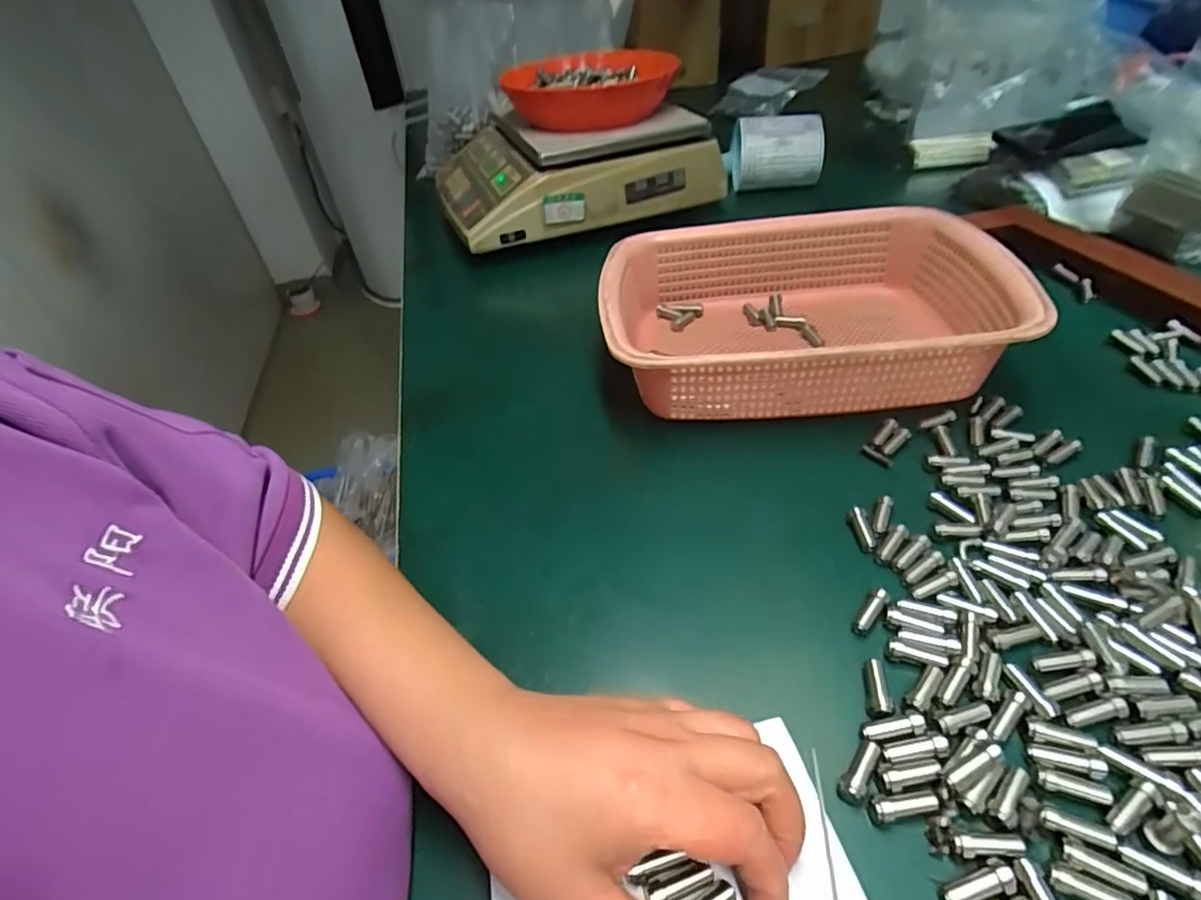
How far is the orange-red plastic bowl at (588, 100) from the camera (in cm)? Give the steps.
Edges: (498, 85), (680, 67)
Real size ≈ 22.5 cm
Apparent size = sqrt((680 - 498)^2 + (85 - 67)^2) = 183 px
Focal length ≈ 590 px
Distance = focal length * real size / apparent size = 590 * 22.5 / 183 = 72.5 cm
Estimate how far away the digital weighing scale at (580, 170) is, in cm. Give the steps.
Edges: (438, 196), (714, 137)
Real size ≈ 37.3 cm
Apparent size = sqrt((714 - 438)^2 + (196 - 137)^2) = 282 px
Distance = focal length * real size / apparent size = 590 * 37.3 / 282 = 78.0 cm
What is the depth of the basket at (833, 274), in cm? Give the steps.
Edges: (603, 338), (1049, 297)
Real size ≈ 35.5 cm
Apparent size = sqrt((1049 - 603)^2 + (338 - 297)^2) = 448 px
Distance = focal length * real size / apparent size = 590 * 35.5 / 448 = 46.8 cm
